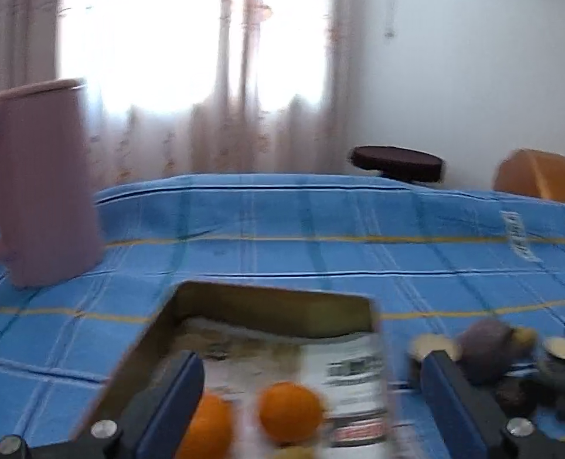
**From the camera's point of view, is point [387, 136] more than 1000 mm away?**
yes

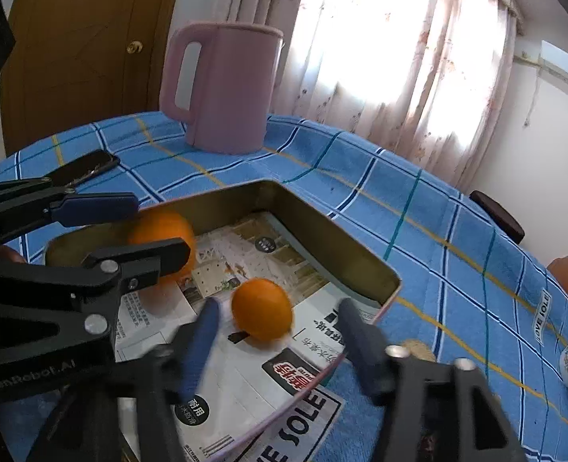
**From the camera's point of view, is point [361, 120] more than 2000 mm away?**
no

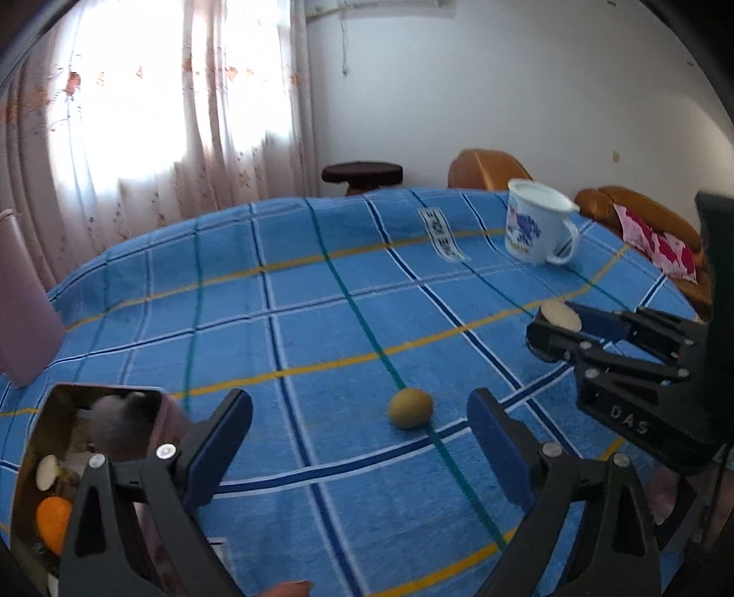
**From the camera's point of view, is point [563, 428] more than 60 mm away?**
yes

